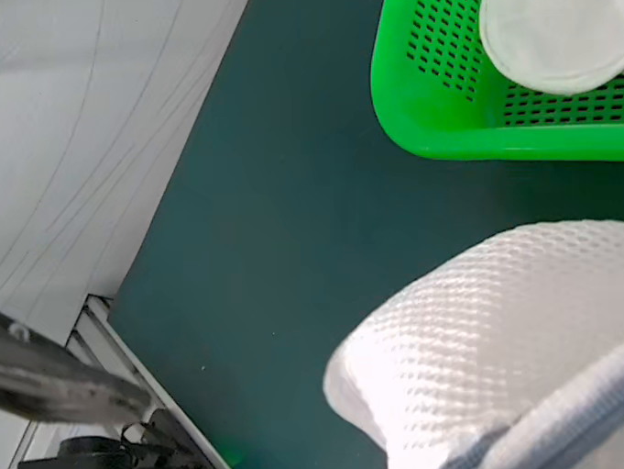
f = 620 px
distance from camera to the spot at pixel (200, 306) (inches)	25.1
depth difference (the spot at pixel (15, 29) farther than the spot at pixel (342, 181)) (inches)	3.5
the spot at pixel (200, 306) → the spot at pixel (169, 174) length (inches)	7.8
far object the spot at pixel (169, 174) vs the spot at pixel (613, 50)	spot at pixel (169, 174)
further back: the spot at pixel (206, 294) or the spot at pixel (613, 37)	spot at pixel (206, 294)
